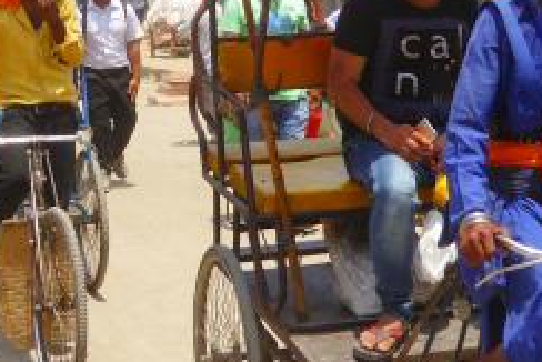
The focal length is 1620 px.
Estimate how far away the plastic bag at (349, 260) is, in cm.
551.2
